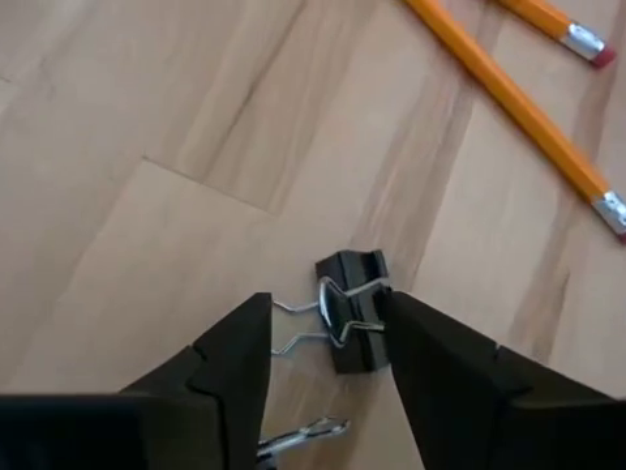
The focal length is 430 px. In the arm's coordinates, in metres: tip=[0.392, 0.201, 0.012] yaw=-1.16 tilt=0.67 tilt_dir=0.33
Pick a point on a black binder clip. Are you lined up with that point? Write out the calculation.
Black binder clip: pixel (350, 320)
Where the gripper would land, going straight down: (319, 315)
Offset right in the picture ≈ 0.008 m
Offset up in the picture ≈ -0.002 m
Picture right, in the arm's axes = (cos(yaw), sin(yaw)) = (cos(-1.16), sin(-1.16)) = (0.399, -0.917)
Picture up, in the arm's axes = (-sin(yaw), cos(yaw)) = (0.917, 0.399)
Move = offset right * picture right + offset up * picture up = 0.008 * (0.399, -0.917) + (-0.002) * (0.917, 0.399) = (0.001, -0.008) m
Target = tip + move = (0.392, 0.201) + (0.001, -0.008) = (0.393, 0.193) m
Length of the move = sqrt(0.001^2 + (-0.008)^2) = 0.008 m
Lined up (within 0.02 m)? 0.008 < 0.02, so yes
